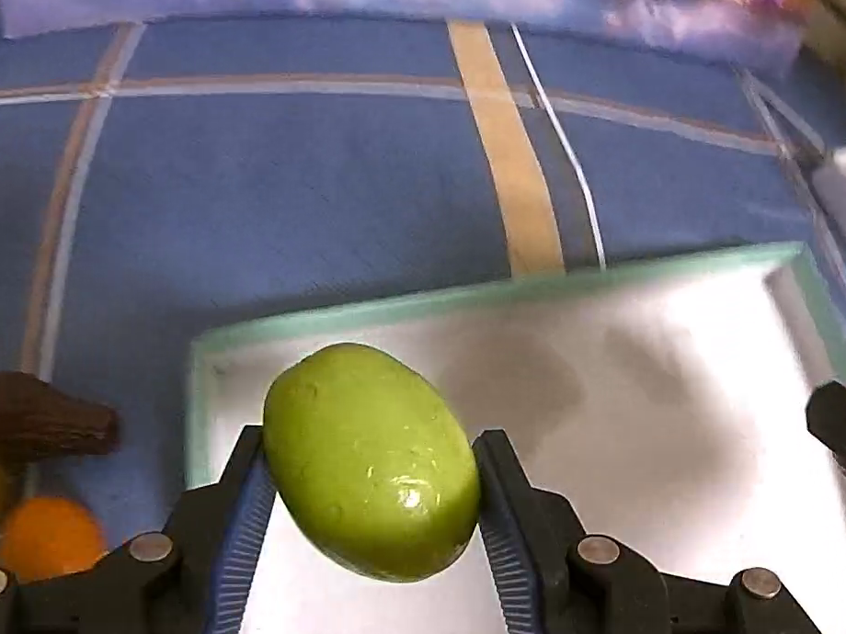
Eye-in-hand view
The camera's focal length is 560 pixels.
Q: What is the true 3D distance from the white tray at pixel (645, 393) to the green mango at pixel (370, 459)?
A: 16.2 cm
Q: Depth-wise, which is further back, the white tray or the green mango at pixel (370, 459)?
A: The white tray
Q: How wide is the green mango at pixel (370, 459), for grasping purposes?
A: 3.4 cm
